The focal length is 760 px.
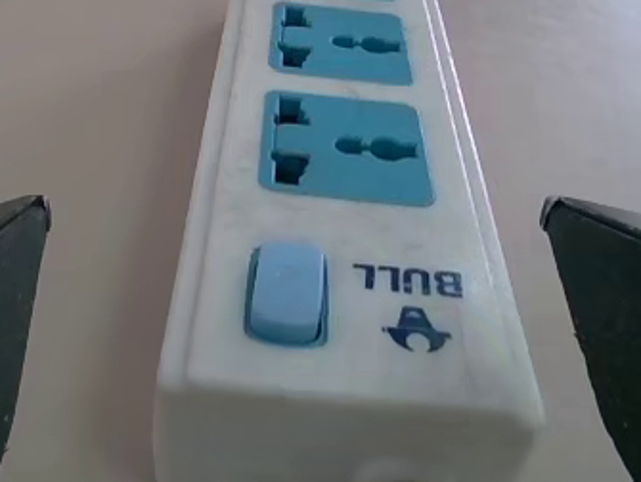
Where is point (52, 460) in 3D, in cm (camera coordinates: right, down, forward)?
(-4.8, 3.9, 13.4)

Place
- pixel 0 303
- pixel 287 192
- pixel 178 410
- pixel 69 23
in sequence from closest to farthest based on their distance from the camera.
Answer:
pixel 0 303 → pixel 178 410 → pixel 287 192 → pixel 69 23

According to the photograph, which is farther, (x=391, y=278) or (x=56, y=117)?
(x=56, y=117)

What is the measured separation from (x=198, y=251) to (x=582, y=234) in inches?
2.35

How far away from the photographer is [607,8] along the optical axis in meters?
0.29

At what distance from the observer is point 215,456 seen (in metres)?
0.12

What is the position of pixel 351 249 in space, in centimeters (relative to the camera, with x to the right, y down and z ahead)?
(0.5, 0.1, 13.1)

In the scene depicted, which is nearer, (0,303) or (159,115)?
(0,303)

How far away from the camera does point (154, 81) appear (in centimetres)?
22.0

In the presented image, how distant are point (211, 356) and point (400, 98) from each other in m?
0.08

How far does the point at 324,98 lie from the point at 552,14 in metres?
0.15

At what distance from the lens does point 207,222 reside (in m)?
0.13

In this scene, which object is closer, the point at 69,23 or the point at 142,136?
the point at 142,136

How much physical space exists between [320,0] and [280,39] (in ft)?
0.07

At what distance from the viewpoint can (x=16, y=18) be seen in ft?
0.76

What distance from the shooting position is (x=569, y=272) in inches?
4.05

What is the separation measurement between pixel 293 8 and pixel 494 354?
107 mm

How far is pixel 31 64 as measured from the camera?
21.6 cm

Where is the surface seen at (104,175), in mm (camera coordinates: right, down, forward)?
(-55, -17, 188)

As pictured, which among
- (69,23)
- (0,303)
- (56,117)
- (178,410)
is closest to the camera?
(0,303)

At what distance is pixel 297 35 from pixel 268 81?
0.068 feet

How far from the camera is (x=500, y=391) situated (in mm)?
117

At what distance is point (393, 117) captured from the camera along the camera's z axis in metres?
0.16
